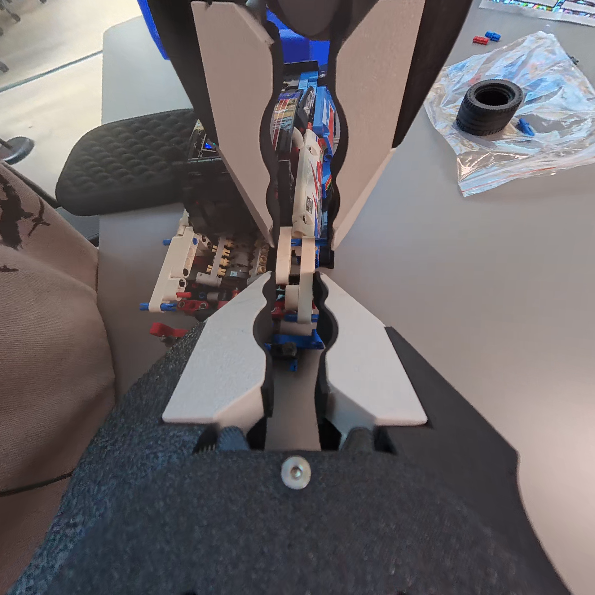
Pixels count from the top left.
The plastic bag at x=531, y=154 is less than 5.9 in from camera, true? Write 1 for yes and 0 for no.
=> 0
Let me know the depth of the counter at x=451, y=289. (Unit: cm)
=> The camera is 17.6 cm from the counter at x=451, y=289.
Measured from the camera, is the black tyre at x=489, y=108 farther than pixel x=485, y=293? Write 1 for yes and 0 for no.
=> 1
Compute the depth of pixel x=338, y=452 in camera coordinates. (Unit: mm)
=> Estimated at 53 mm.
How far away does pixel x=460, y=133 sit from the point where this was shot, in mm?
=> Its depth is about 230 mm.
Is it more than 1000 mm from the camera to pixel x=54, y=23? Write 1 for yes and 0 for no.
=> 1
